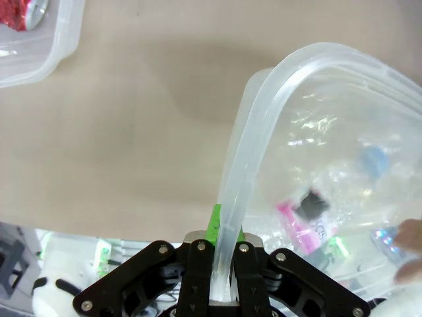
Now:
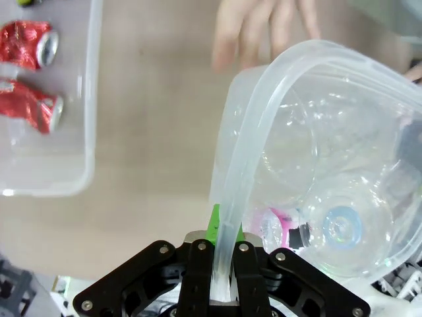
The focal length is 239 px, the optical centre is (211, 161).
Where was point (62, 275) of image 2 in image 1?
[34, 227]
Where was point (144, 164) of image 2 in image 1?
[135, 71]
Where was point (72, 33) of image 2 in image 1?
out of view
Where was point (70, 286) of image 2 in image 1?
[49, 246]
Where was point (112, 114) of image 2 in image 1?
[101, 10]
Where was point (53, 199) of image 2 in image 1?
[23, 123]
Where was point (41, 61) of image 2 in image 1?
out of view
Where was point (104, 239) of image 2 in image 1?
[80, 176]
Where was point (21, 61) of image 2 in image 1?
out of view
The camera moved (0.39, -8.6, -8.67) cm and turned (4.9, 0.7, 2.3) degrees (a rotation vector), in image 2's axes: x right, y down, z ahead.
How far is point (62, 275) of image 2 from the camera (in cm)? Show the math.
Match in image 1: (34, 227)
Lens distortion: too large to triangulate
Estimated depth ~ 40.4 cm
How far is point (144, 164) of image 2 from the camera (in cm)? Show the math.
Match in image 1: (135, 71)
Lens distortion: too large to triangulate
Estimated depth ~ 35.7 cm
